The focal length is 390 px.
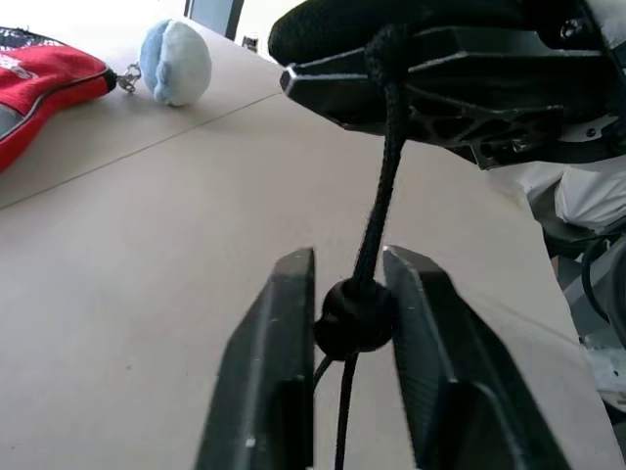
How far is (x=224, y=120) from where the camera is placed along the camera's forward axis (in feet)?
1.27

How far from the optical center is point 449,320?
6.7 cm

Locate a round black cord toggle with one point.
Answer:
(354, 317)

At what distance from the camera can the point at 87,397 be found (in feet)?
0.49

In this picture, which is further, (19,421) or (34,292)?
(34,292)

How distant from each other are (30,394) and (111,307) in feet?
0.16

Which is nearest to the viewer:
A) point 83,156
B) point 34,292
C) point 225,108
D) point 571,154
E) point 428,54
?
point 428,54

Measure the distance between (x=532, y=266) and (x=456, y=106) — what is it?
339 mm

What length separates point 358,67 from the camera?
0.09m

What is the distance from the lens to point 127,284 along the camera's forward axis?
7.76 inches

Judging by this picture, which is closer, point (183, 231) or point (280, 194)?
point (183, 231)

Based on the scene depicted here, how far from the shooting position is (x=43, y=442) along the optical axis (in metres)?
0.13

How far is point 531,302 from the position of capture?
32.4cm

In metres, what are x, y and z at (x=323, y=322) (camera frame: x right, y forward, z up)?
(0.002, 0.089, -0.020)

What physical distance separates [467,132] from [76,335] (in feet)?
0.57

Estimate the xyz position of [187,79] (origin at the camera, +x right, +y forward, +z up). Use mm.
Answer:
(-114, 348, 143)

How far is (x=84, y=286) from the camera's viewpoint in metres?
0.19

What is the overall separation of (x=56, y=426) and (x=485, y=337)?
15.1 cm
